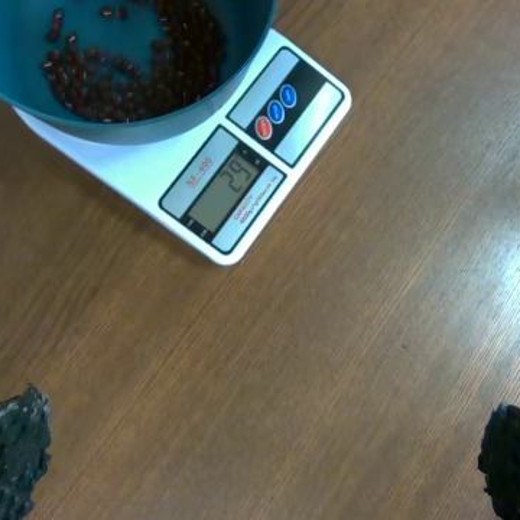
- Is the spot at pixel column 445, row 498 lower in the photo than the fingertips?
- Yes.
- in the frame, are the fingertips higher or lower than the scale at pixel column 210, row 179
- The fingertips are lower in the frame.
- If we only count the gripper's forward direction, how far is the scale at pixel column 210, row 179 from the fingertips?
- It's 22.3 centimetres.
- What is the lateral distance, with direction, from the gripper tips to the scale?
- 4.1 centimetres left.
